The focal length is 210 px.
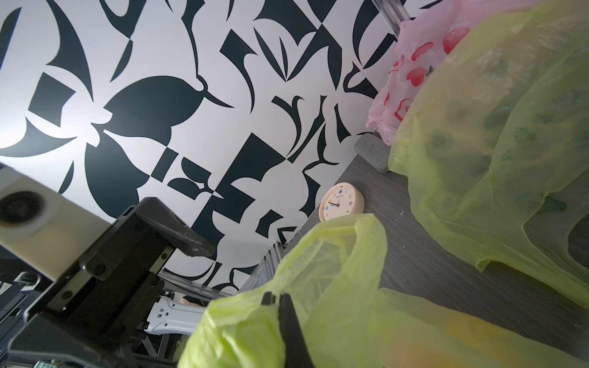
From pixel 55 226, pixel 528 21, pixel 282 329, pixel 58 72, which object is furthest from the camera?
pixel 58 72

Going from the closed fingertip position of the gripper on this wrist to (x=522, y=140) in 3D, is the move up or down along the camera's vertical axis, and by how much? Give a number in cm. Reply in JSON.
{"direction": "up", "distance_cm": 11.2}

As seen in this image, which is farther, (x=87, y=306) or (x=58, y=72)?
(x=58, y=72)

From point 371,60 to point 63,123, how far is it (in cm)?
82.0

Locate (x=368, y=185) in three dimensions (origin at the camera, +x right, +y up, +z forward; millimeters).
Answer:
(219, -1, 534)

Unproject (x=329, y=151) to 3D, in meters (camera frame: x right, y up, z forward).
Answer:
(0.150, 0.106, 0.686)

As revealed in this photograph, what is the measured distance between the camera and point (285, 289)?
0.152 metres

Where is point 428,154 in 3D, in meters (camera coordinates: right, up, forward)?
(0.271, 0.055, 0.385)

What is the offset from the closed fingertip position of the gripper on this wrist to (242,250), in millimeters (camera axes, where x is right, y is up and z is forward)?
(-151, -167, 650)

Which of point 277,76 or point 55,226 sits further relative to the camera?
point 277,76

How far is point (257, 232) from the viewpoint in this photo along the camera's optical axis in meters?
0.734

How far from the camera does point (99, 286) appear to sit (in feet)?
0.499

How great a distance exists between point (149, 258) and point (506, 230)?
42.3 centimetres

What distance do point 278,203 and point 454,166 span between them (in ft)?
1.581

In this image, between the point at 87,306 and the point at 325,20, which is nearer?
the point at 87,306

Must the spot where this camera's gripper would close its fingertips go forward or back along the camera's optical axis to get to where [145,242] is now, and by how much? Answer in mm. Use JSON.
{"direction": "forward", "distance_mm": 84}

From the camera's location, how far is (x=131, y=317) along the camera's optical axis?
16.0cm

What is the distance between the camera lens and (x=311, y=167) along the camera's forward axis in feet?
2.272

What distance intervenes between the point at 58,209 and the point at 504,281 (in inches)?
18.68

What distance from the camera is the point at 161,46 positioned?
48.3 cm

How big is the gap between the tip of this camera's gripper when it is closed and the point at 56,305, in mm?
165

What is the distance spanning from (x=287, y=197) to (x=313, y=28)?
1.515 feet

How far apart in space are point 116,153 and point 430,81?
2.469ft

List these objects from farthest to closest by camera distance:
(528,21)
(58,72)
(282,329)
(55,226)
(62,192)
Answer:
(62,192), (58,72), (528,21), (55,226), (282,329)

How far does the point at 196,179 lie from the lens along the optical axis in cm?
61.5

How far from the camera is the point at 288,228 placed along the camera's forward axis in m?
0.760

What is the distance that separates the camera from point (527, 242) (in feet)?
0.837
